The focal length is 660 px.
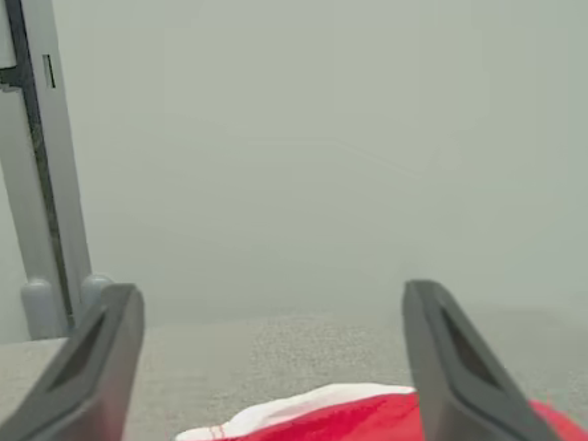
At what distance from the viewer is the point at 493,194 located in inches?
32.49

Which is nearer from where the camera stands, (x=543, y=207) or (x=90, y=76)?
(x=90, y=76)

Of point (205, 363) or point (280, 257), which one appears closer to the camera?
point (205, 363)

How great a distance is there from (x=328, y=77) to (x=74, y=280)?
0.387m

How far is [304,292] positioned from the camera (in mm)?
838

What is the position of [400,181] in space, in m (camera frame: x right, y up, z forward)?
(0.125, 0.045, 0.802)

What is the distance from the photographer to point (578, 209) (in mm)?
851

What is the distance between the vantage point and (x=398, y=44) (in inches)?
29.17

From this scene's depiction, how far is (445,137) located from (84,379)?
29.22 inches

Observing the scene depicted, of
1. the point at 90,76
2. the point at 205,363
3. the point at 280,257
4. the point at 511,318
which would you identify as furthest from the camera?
the point at 280,257

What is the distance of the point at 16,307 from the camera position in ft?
2.596

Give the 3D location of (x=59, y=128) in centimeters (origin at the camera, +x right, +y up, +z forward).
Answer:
(-26.3, 10.2, 71.9)

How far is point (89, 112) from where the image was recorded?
28.22 inches

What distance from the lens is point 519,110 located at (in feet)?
2.590

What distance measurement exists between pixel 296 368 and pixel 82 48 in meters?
0.460

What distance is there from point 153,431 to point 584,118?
66.6 centimetres

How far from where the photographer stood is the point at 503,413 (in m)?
0.083

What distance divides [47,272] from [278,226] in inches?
11.37

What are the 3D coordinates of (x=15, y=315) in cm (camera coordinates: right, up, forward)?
(-35.1, -12.0, 79.5)

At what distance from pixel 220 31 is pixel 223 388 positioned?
447 millimetres

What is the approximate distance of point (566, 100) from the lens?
0.793 metres

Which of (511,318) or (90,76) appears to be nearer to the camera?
(511,318)

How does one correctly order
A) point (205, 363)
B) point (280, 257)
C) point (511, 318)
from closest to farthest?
1. point (205, 363)
2. point (511, 318)
3. point (280, 257)
